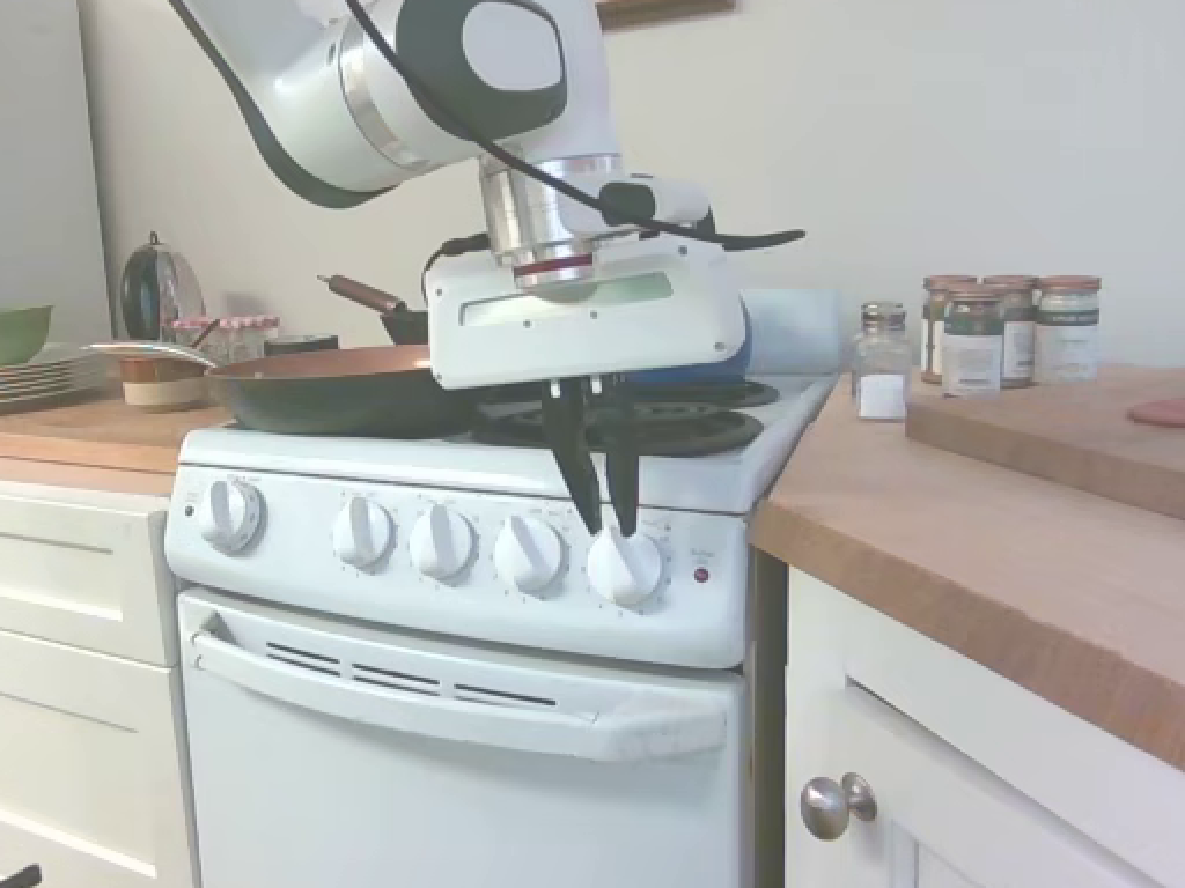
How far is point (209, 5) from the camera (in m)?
0.49
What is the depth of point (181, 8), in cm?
49.3
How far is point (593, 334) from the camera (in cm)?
53.5
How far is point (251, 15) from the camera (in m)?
0.50
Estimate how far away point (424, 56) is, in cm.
43.5
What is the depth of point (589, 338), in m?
0.54
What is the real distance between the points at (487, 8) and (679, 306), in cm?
18.7
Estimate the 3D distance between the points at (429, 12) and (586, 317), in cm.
19.3
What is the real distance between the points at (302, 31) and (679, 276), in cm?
25.6
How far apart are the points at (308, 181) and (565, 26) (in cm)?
16.9
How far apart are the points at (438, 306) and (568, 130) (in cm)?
14.3
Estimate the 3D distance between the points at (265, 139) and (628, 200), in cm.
21.0
